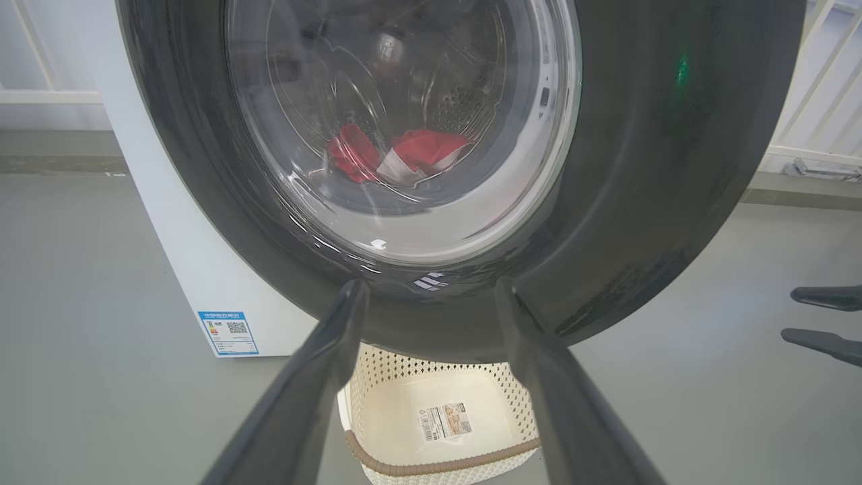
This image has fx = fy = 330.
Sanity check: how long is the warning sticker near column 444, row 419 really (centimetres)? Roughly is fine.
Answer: Around 7 cm long.
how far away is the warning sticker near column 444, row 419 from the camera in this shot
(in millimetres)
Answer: 515 mm or so.
